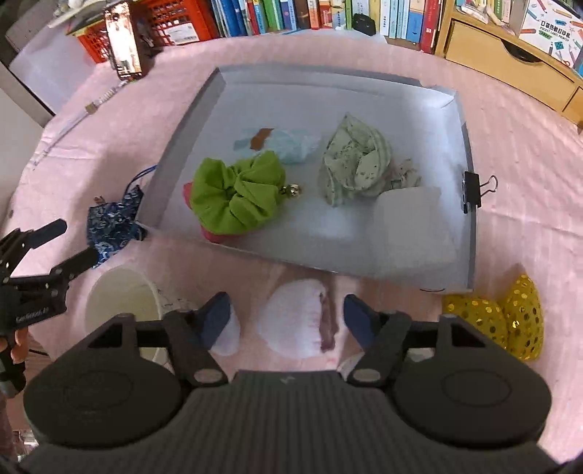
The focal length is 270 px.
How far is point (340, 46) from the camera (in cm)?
32.7
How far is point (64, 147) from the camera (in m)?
0.35
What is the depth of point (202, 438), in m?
0.04
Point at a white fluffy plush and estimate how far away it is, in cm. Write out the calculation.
Position in the image: (288, 323)
Edge pixels: (287, 357), (293, 281)
Apparent size = sqrt((293 - 287)^2 + (357 - 281)^2) = 76 px
Physical size: about 6.2 cm
Depth = focal length * physical size / apparent size = 270 * 6.2 / 76 = 22.0 cm
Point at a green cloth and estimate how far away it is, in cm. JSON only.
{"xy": [231, 199], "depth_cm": 20.4}
